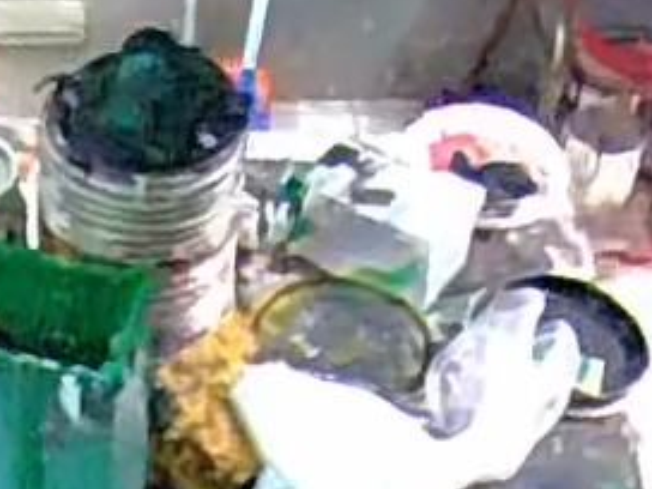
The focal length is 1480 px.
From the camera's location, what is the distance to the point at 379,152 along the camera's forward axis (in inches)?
34.81

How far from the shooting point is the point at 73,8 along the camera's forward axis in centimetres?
251.3

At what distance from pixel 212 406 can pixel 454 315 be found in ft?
0.679

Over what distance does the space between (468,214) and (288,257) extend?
122 mm

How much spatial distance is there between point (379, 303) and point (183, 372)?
17.8cm

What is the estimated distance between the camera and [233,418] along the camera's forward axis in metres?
0.708

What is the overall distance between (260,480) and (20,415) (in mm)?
152

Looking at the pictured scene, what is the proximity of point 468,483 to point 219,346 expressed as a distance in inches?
5.60

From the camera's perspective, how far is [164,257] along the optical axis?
0.736 metres

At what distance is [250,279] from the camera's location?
2.750 ft

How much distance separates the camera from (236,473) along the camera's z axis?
2.286 feet

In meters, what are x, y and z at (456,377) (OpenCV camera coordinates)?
(0.068, 0.070, 0.782)

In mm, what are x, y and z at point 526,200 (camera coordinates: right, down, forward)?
(121, -27, 921)

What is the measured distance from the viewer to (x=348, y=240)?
0.855 meters

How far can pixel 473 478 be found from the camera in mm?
751

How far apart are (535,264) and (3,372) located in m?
0.425

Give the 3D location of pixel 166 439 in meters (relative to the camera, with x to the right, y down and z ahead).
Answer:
(-0.075, 0.092, 0.689)

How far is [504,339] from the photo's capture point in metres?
0.797
